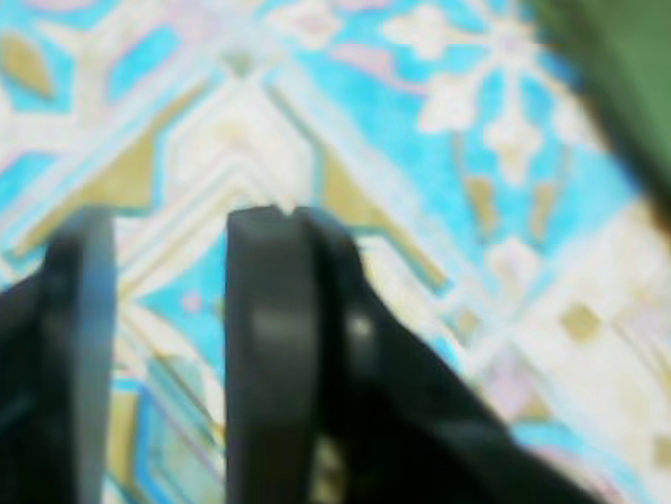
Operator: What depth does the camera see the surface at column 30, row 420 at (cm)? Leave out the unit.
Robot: 8.1
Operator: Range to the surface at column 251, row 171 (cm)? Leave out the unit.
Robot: 18.9
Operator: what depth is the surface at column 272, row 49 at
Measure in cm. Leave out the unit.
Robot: 19.6
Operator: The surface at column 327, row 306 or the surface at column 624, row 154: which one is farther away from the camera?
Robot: surface at column 624, row 154
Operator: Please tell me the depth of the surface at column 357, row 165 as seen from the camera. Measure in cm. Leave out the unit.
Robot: 19.5
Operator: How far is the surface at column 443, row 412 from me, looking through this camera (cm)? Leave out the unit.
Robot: 8.3
